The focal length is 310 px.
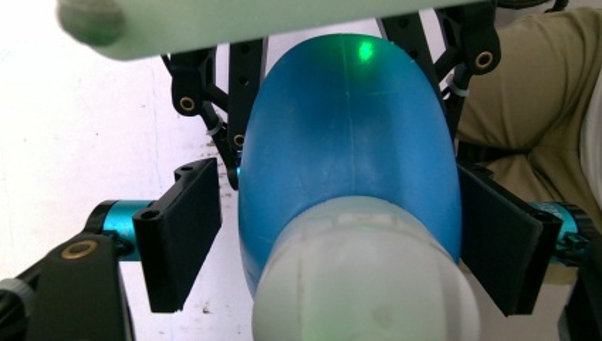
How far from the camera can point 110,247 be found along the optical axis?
6.5cm

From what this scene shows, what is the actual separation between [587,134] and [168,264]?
1.587ft

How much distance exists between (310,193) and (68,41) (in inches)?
15.18

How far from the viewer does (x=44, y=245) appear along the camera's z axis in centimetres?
34.0

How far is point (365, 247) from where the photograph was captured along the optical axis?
0.053m

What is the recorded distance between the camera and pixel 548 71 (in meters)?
0.385

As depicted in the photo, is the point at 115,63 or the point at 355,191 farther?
the point at 115,63

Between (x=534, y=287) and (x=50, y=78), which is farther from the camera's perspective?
(x=50, y=78)

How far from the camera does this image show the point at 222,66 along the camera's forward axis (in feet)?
1.022

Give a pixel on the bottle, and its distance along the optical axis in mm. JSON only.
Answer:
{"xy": [348, 155], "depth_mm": 65}

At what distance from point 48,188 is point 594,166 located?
62.4 cm

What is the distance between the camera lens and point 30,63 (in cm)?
32.6

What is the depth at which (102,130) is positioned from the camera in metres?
0.326

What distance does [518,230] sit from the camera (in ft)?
0.220

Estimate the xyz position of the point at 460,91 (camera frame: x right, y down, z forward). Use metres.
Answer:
(0.068, -0.034, 0.131)

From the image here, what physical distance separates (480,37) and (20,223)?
0.454 m

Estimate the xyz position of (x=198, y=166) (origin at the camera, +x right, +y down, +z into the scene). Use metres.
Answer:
(-0.033, -0.001, 0.098)

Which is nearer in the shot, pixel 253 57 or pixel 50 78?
pixel 253 57
